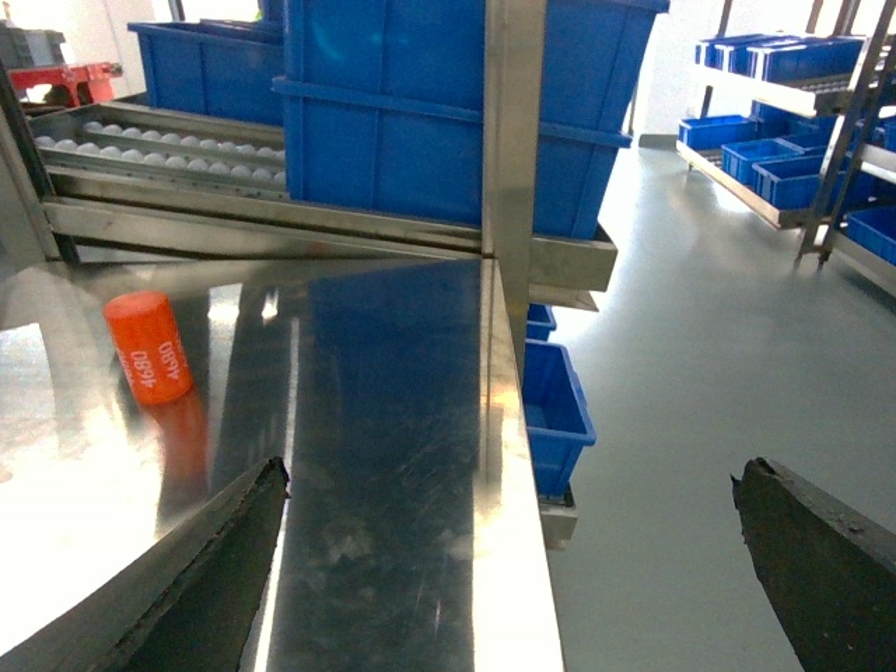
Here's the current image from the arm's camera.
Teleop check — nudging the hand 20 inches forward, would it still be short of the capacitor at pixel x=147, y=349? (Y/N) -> N.
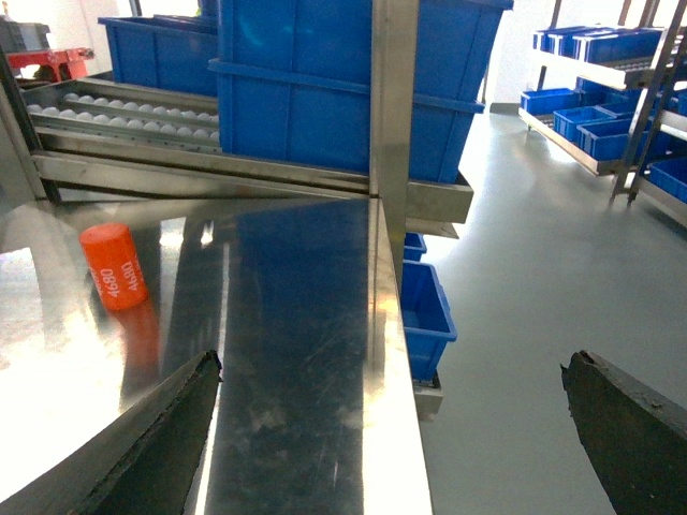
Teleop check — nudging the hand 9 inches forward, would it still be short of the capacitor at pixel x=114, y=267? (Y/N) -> Y.
